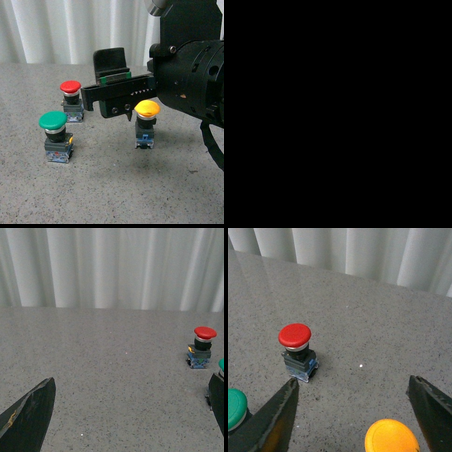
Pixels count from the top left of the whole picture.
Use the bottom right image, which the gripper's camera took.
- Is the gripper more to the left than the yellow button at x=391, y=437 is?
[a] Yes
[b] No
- [a] Yes
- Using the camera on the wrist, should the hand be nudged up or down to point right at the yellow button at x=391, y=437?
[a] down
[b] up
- [a] down
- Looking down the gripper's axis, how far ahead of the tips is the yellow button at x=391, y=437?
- 0.9 centimetres
